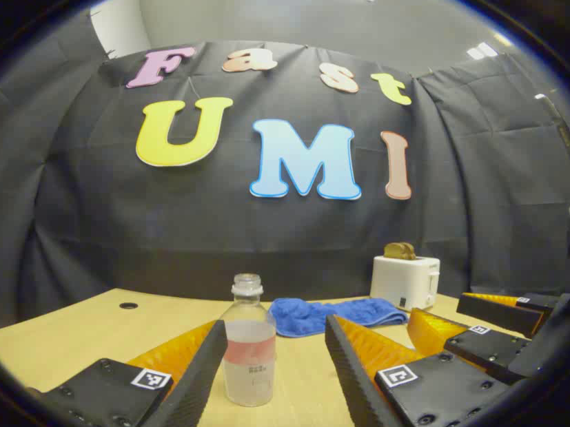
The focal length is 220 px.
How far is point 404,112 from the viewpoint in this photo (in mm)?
782

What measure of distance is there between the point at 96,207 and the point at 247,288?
755mm

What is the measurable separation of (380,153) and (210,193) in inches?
24.51

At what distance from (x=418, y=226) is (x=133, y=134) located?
45.15 inches

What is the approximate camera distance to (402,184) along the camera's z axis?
744 mm

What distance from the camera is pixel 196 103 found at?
665 millimetres

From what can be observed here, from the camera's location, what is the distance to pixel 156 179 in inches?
24.70

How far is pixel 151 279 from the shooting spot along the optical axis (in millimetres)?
598

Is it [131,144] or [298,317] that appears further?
[131,144]

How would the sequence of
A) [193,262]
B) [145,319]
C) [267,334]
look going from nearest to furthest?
[267,334]
[145,319]
[193,262]

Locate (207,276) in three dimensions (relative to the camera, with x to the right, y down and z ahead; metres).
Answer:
(-0.237, 0.221, 0.624)

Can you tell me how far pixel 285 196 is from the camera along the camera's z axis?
2.228 feet

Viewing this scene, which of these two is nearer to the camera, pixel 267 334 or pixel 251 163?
pixel 267 334

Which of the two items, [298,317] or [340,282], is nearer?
[298,317]

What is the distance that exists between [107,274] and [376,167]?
106.9 centimetres

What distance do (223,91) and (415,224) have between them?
36.22 inches

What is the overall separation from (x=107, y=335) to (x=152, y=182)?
21.24 inches

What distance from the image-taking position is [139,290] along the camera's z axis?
23.16 inches

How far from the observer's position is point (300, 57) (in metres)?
0.750

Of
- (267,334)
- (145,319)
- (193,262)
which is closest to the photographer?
(267,334)

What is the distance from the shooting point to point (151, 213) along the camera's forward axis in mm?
616

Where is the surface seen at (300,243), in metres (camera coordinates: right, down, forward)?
(0.050, 0.105, 0.673)

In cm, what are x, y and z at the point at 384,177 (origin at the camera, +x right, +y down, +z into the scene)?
(36.4, -15.1, 73.5)
